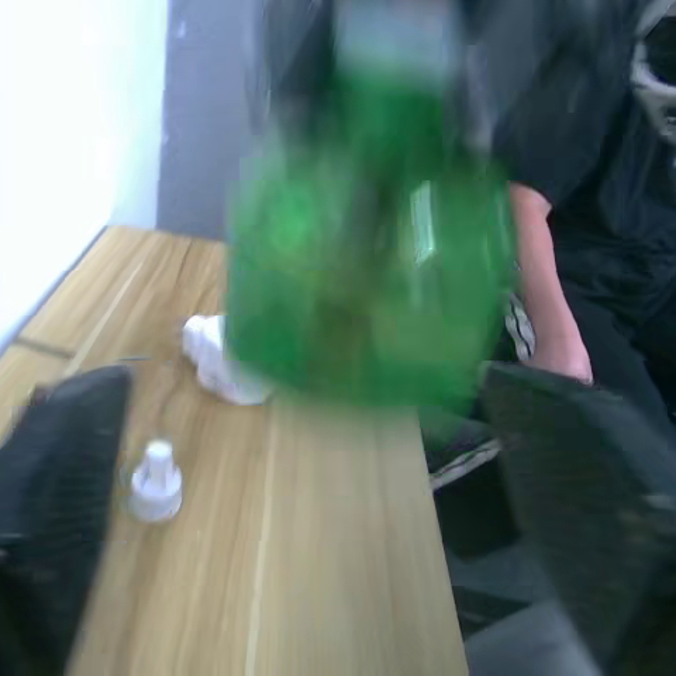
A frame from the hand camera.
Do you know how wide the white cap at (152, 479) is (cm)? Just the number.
2.7

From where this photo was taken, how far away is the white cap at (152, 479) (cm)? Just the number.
28.5

